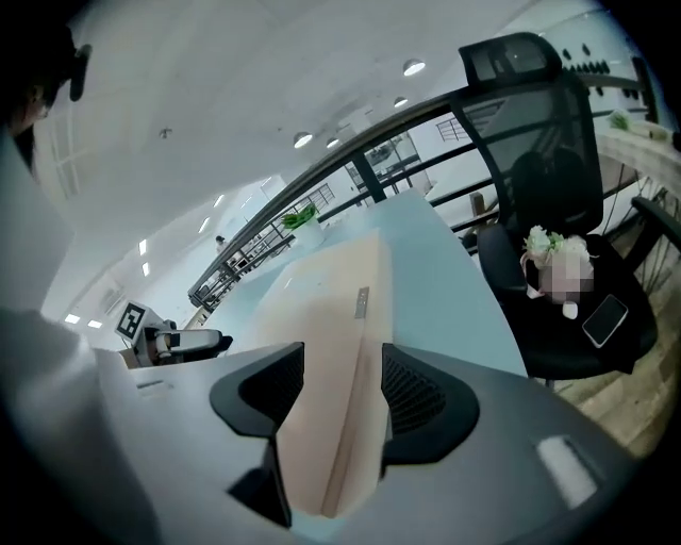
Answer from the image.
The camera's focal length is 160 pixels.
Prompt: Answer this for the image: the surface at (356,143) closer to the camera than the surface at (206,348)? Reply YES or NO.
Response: NO

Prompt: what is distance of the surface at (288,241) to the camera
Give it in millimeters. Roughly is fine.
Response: around 950 millimeters

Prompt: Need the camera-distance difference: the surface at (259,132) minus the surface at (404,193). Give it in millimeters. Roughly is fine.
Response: around 2399 millimeters

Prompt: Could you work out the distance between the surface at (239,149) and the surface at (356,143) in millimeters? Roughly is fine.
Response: around 3738 millimeters

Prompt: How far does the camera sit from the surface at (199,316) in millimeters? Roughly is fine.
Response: around 1543 millimeters

